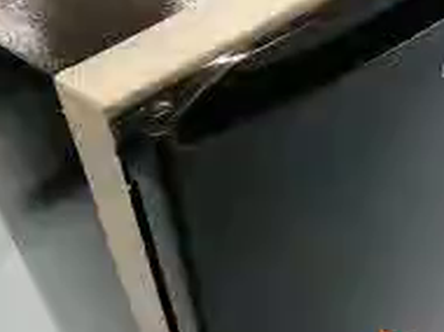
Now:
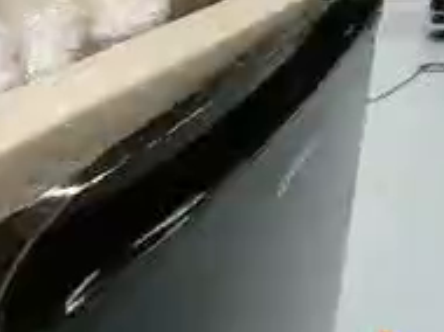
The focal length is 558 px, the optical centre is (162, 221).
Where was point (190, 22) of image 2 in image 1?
out of view
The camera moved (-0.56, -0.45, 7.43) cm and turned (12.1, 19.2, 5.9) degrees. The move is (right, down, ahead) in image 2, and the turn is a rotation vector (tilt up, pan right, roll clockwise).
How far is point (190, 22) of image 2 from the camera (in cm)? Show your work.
Match in image 1: out of view, so can't triangulate
Estimated depth ≈ 36.0 cm
